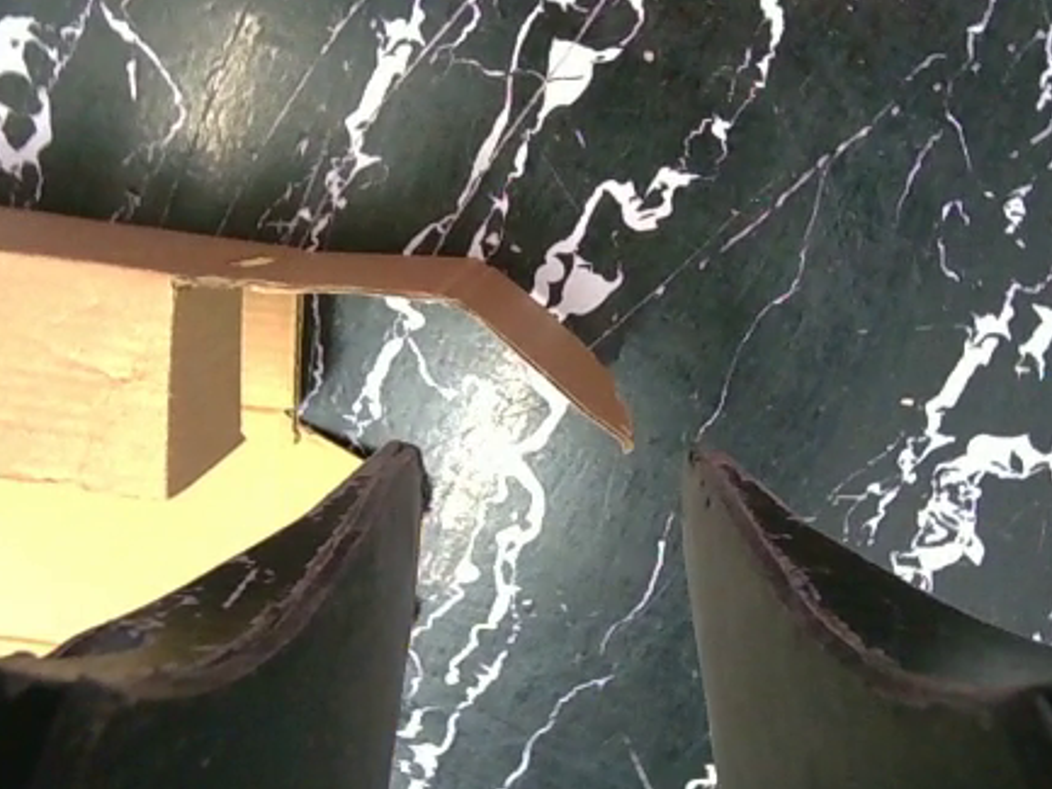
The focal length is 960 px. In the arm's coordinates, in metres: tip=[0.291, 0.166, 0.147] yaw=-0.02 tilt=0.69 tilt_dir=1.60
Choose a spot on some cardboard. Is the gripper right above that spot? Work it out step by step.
Cardboard: at (3, 343)
Spot straight below the gripper: (578, 324)
Gap right in the picture ≈ -0.117 m
Gap up in the picture ≈ 0.011 m
Picture right, in the arm's axes = (cos(yaw), sin(yaw)) = (cos(-0.02), sin(-0.02)) = (1.000, -0.020)
Picture up, in the arm's axes = (-sin(yaw), cos(yaw)) = (0.020, 1.000)
Move = gap right * picture right + gap up * picture up = -0.117 * (1.000, -0.020) + 0.011 * (0.020, 1.000) = (-0.117, 0.013) m
Target = tip + move = (0.291, 0.166) + (-0.117, 0.013) = (0.174, 0.179) m
Length of the move = sqrt((-0.117)^2 + 0.013^2) = 0.118 m
Lined up (within 0.02 m)? 0.118 >= 0.02, so no
